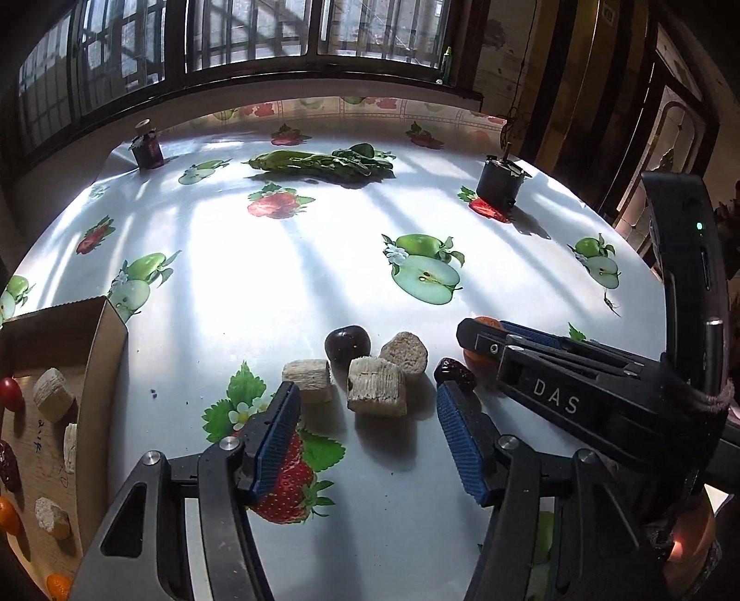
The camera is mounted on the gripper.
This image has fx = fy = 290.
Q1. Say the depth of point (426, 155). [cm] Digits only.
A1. 44.3

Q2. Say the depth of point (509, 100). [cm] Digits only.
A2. 98.2

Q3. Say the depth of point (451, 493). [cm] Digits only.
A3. 12.7

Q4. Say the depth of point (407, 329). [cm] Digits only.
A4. 19.5

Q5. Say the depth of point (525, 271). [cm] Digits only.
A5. 25.8

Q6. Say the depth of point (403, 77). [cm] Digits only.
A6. 89.0

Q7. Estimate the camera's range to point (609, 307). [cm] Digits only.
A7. 24.3

